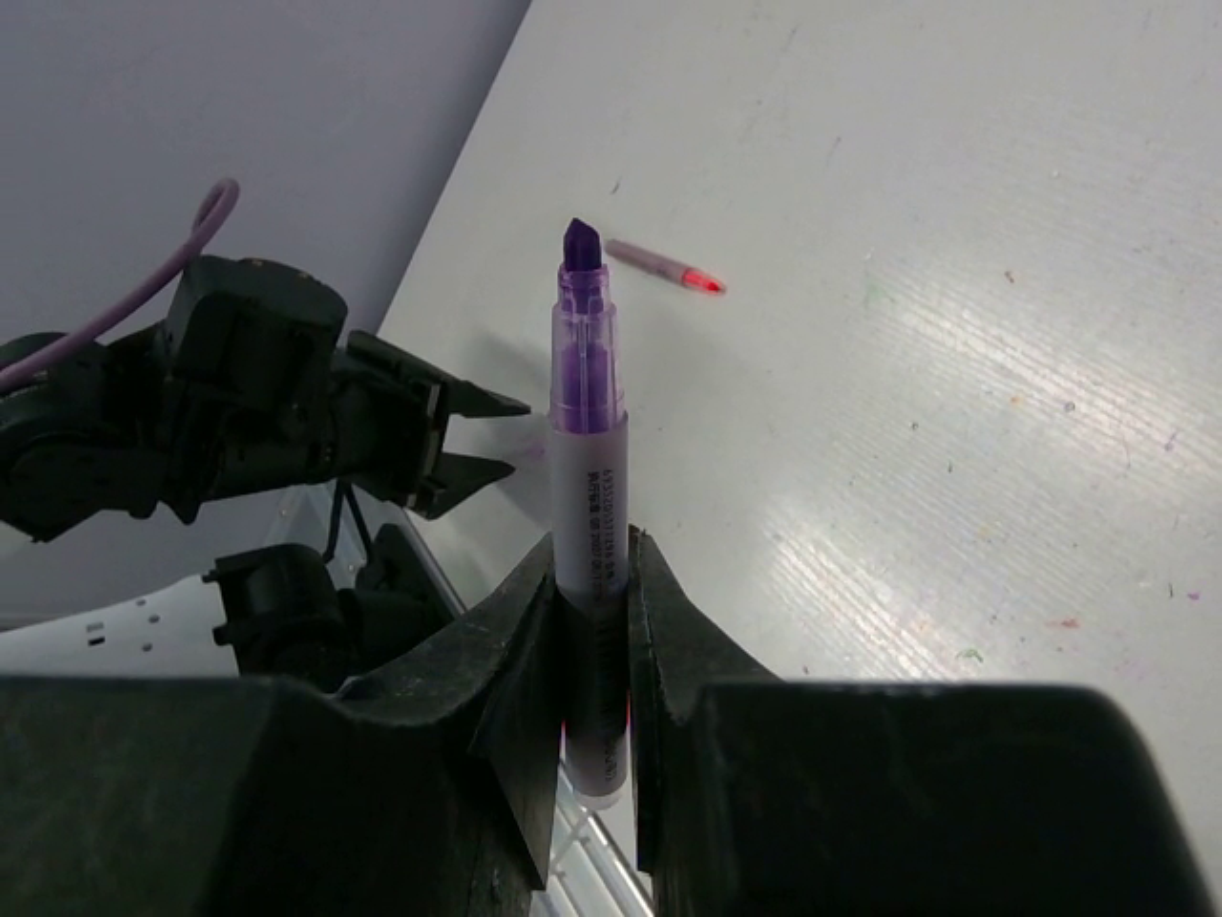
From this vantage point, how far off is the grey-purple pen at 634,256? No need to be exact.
0.48 meters
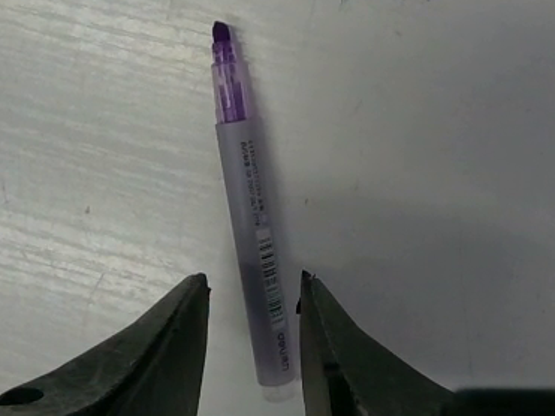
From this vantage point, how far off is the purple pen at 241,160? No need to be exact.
0.16 meters
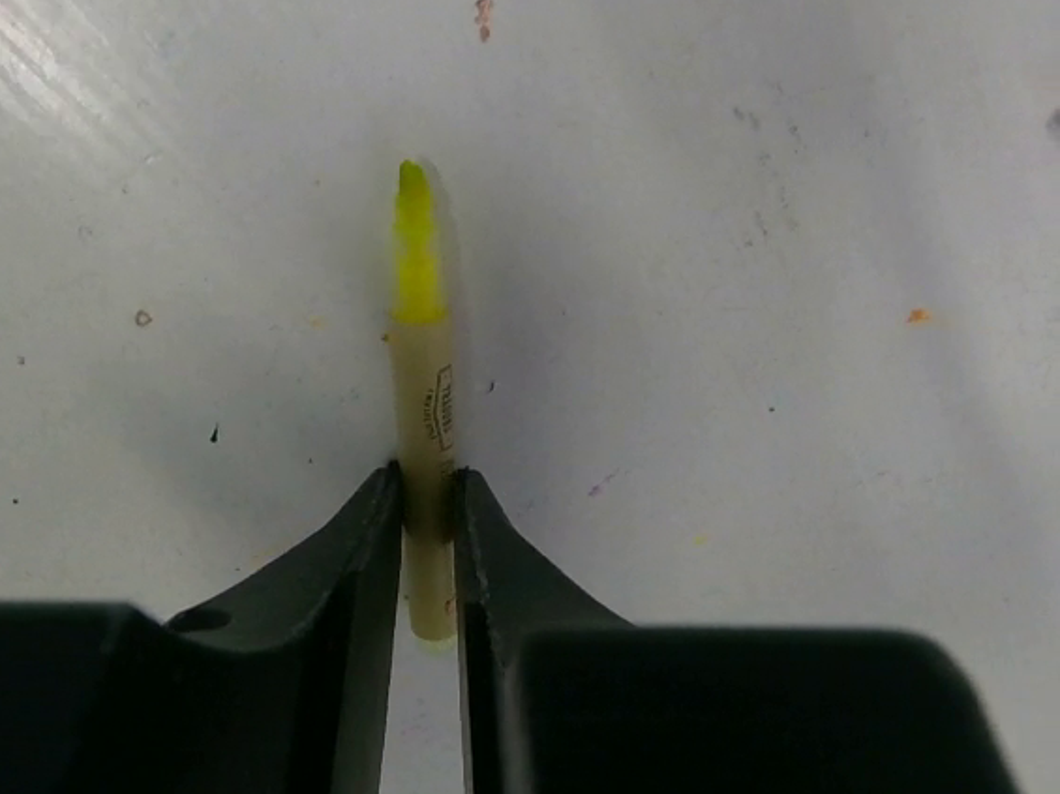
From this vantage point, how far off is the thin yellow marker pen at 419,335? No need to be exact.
0.13 meters
